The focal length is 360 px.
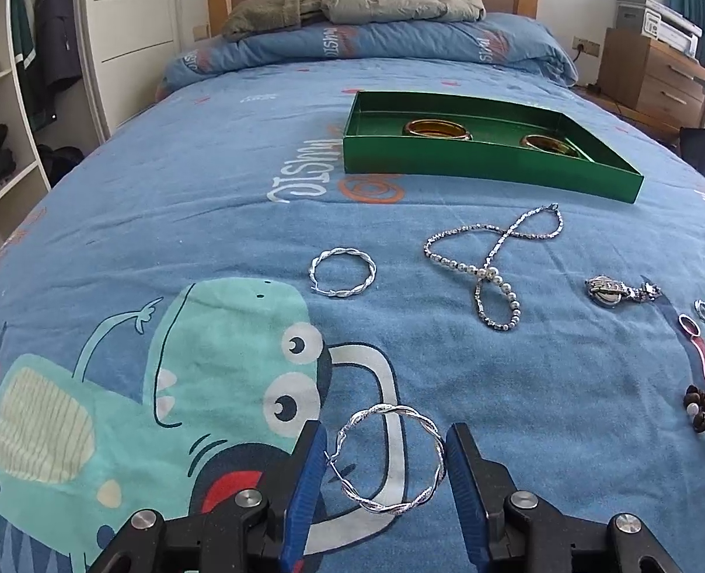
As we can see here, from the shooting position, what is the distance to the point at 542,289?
0.196m

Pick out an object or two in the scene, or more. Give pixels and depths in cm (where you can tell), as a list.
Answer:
- printer (658, 24)
- bead necklace (487, 271)
- watch (611, 292): 18.6 cm
- twisted silver hoop (390, 461)
- green tray (495, 163): 28.6 cm

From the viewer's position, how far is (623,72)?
3.916ft

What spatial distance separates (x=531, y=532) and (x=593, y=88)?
209.0 cm

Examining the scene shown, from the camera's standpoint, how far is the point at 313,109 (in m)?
0.501

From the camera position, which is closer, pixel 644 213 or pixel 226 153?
pixel 644 213

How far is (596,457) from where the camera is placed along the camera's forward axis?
4.79 inches

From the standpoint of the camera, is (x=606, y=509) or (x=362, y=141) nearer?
(x=606, y=509)

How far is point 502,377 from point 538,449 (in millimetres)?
40

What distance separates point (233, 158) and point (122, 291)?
0.207 m

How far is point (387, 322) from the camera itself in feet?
0.612

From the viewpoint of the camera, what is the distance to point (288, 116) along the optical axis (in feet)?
1.565

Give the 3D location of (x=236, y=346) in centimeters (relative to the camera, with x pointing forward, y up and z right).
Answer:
(18.3, -3.0, -6.2)

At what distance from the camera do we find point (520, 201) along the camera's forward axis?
265mm

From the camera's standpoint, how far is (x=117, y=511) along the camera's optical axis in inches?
4.70

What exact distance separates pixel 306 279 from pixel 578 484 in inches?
7.14

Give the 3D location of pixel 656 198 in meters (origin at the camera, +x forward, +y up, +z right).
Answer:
(0.305, 0.122, 0.352)

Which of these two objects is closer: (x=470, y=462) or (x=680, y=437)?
(x=470, y=462)
